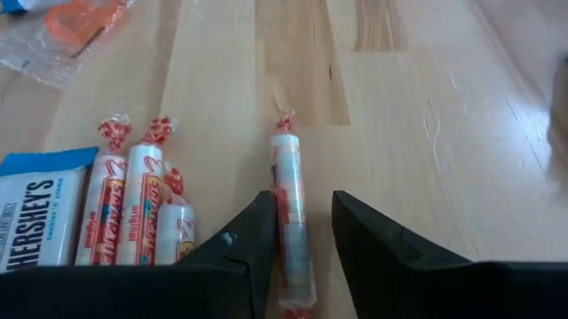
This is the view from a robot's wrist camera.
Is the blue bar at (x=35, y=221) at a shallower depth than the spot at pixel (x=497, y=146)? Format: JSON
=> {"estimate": true}
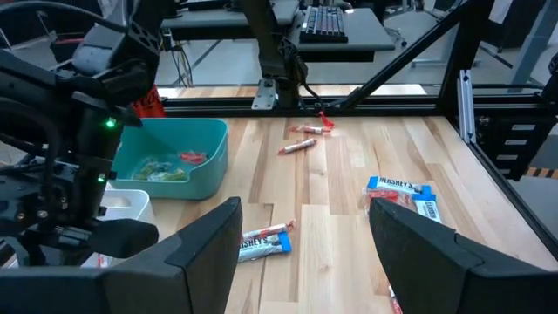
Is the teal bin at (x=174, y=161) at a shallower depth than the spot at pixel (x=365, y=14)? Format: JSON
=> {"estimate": true}
